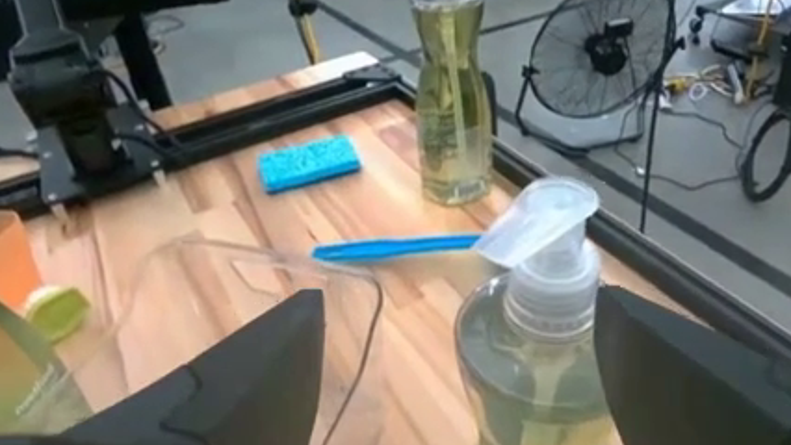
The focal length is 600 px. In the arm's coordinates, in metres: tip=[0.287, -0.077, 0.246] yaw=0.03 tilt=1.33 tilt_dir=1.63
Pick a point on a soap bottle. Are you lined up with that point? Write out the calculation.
Soap bottle: at (455, 112)
Going straight down, the gripper lands: below the image
Gap right in the image ≈ 0.016 m
Gap up in the image ≈ 0.420 m
Image right, in the arm's axes = (cos(yaw), sin(yaw)) = (cos(0.03), sin(0.03)) = (1.000, 0.030)
Image up, in the arm's axes = (-sin(yaw), cos(yaw)) = (-0.030, 1.000)
Move = gap right · image right + gap up · image up = 0.016 · (1.000, 0.030) + 0.420 · (-0.030, 1.000) = (0.003, 0.420) m
Target = tip + move = (0.287, -0.077) + (0.003, 0.420) = (0.290, 0.343) m
Distance to move = √(0.003² + 0.420²) = 0.420 m
Lined up (within 0.02 m)? 0.420 ≥ 0.02, so no
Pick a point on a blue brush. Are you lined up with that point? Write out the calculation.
Blue brush: at (381, 249)
Going straight down, the gripper lands: below the image
Gap right in the image ≈ -0.057 m
Gap up in the image ≈ 0.330 m
Image right, in the arm's axes = (cos(yaw), sin(yaw)) = (cos(0.03), sin(0.03)) = (1.000, 0.030)
Image up, in the arm's axes = (-sin(yaw), cos(yaw)) = (-0.030, 1.000)
Move = gap right · image right + gap up · image up = -0.057 · (1.000, 0.030) + 0.330 · (-0.030, 1.000) = (-0.067, 0.328) m
Target = tip + move = (0.287, -0.077) + (-0.067, 0.328) = (0.220, 0.251) m
Distance to move = √((-0.067)² + 0.328²) = 0.335 m
Lined up (within 0.02 m)? 0.335 ≥ 0.02, so no
